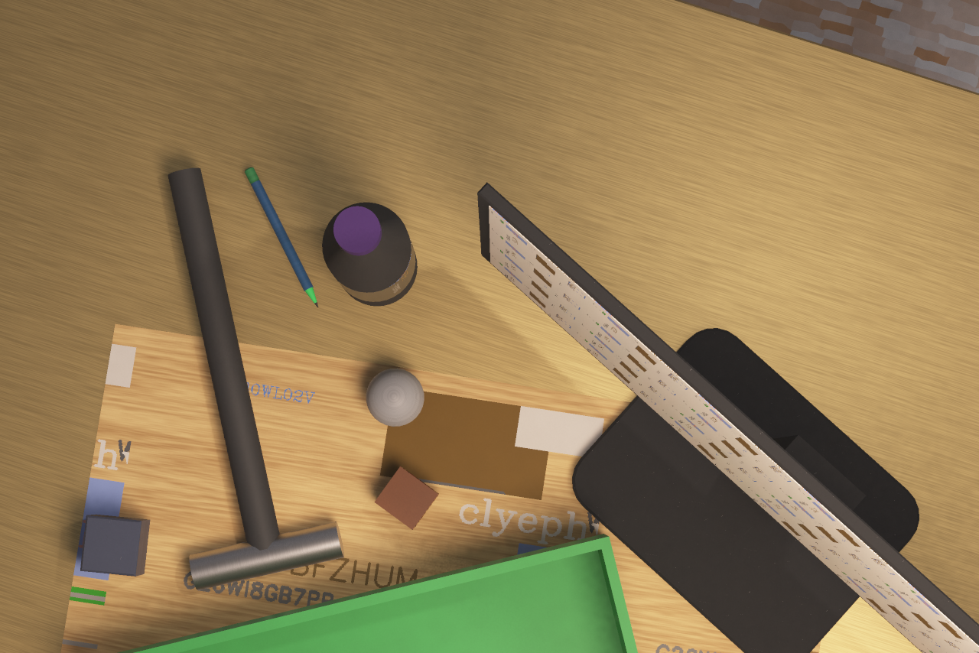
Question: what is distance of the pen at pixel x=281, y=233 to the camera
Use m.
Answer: 1.56 metres.

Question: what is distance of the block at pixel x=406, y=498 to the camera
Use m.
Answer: 1.52 metres.

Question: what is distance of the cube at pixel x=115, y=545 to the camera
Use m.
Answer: 1.51 metres.

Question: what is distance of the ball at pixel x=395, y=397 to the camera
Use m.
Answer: 1.51 metres.

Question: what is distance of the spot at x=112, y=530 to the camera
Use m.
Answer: 1.51 metres.

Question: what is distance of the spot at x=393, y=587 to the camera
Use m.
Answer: 1.50 metres.

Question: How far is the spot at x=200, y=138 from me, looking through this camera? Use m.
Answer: 1.57 metres.

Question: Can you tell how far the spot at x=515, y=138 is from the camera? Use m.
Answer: 1.57 metres.

